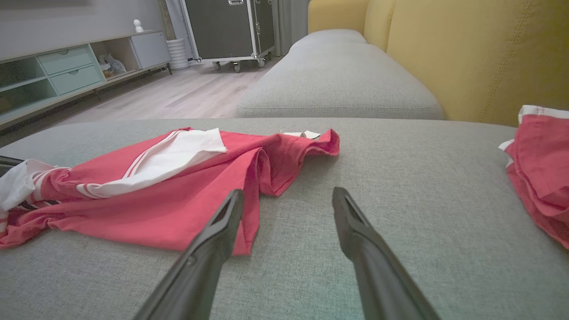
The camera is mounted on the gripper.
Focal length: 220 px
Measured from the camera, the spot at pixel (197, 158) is 20 cm away.
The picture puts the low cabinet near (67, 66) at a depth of 162 cm.
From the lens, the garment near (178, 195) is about 19 cm away.
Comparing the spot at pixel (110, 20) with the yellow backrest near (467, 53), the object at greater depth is the spot at pixel (110, 20).
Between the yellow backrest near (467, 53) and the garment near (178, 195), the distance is 65 cm.
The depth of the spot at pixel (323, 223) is 18 cm.
